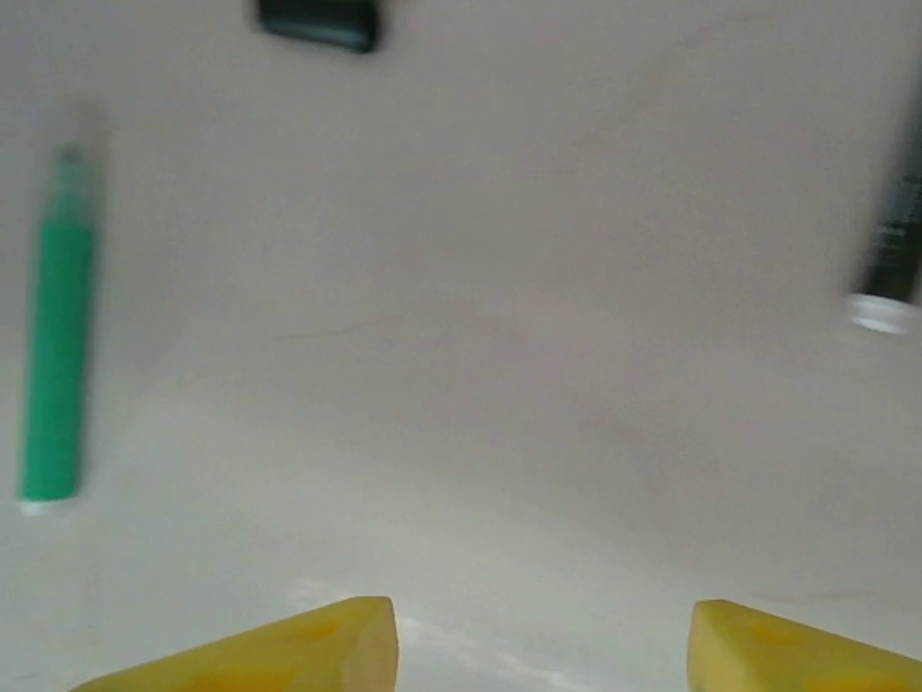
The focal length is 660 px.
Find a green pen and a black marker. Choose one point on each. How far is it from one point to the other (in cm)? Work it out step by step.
Green pen: at (61, 303), depth ≈ 21.6 cm
Black marker: at (882, 306), depth ≈ 17.2 cm
Offset across the image ≈ 24.8 cm
Depth offset = 21.6 − 17.2 = 4.4 cm
Total distance = √(offset across the image² + depth offset²) = √(24.8² + 4.4²) = 25.2 cm
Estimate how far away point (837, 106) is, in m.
0.182
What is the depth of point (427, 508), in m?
0.208
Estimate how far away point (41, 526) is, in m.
0.233
